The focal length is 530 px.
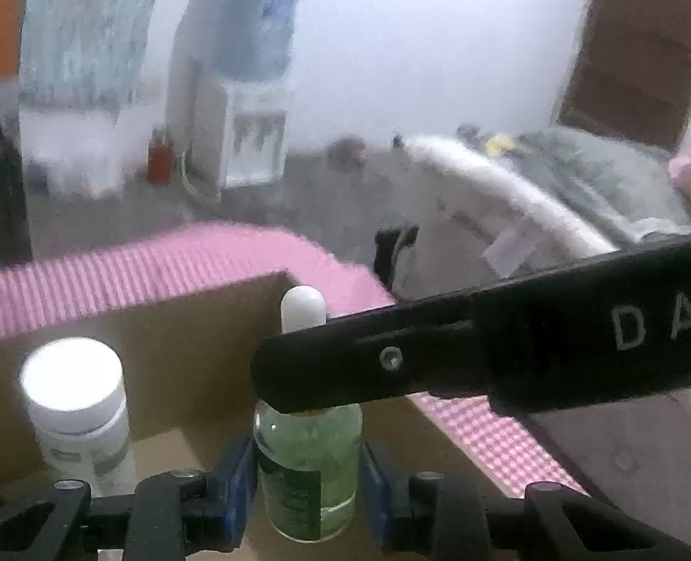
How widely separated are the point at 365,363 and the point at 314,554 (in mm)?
238

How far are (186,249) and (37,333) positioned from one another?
0.267 metres

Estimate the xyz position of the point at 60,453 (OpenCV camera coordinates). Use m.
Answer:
(-0.136, 0.081, 0.219)

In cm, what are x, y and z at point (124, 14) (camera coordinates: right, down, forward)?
(-64.9, -82.5, 137.9)

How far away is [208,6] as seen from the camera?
1.518 m

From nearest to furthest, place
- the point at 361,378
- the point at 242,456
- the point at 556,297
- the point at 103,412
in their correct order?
the point at 556,297 → the point at 361,378 → the point at 242,456 → the point at 103,412

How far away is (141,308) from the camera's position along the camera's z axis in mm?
269

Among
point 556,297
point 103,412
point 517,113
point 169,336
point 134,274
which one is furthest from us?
point 517,113

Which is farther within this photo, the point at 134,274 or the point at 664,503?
the point at 664,503

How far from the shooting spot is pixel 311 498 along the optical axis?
0.120 meters

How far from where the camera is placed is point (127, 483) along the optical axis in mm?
260

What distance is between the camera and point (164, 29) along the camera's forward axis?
148.1 cm

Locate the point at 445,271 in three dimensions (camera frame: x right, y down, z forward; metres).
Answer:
(0.150, -0.014, 0.798)

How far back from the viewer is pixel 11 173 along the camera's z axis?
0.895m

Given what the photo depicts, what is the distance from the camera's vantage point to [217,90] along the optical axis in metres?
1.560

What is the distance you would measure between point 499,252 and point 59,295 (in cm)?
51.1

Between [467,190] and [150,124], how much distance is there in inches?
50.98

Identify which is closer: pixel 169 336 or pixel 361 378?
pixel 361 378

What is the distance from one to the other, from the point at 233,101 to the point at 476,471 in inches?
59.79

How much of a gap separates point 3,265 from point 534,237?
3.340 feet

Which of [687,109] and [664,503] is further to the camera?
[687,109]

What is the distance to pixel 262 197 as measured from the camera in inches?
66.73

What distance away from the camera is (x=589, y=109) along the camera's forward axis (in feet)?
8.801
